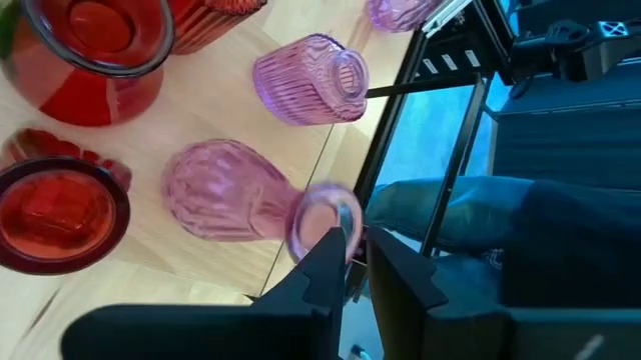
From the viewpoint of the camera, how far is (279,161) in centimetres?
27.6

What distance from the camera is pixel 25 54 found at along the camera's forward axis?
5.63 inches

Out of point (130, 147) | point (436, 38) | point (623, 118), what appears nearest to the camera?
point (130, 147)

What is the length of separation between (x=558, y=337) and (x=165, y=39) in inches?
5.62

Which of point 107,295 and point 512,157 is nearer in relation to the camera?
point 107,295

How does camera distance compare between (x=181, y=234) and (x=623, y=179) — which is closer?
(x=181, y=234)

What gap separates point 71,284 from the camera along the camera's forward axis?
0.22 m

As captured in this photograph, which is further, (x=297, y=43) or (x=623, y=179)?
(x=623, y=179)

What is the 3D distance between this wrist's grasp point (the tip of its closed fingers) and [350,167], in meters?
0.28

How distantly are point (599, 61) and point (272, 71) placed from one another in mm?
564

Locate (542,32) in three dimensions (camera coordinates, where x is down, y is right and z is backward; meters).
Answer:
(-0.272, 0.395, -0.577)

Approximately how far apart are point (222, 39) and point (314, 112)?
86mm

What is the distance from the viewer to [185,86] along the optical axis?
0.22 metres

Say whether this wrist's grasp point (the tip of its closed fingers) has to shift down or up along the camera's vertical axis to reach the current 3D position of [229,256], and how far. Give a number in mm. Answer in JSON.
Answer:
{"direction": "down", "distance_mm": 38}

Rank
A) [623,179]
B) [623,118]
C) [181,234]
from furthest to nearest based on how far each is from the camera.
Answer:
[623,118], [623,179], [181,234]

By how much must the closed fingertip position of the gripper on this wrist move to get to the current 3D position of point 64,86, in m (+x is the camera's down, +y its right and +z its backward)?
(-0.063, -0.127, -0.036)

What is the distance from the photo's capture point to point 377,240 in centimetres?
9.3

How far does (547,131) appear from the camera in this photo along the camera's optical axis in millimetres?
2205

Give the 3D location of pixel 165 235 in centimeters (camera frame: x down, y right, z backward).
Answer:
(3.6, -10.8, -22.2)

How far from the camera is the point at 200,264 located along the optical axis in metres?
0.24

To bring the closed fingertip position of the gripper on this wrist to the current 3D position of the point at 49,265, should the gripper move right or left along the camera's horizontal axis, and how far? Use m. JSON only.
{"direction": "left", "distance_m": 0.094}

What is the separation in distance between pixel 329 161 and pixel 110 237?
0.902 ft

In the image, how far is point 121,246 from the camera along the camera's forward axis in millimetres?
205

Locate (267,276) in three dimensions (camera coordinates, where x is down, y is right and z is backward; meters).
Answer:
(0.079, -0.047, -0.275)

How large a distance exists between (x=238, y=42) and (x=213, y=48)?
2.1 centimetres

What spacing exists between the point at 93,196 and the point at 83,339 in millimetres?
89

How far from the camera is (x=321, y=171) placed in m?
0.36
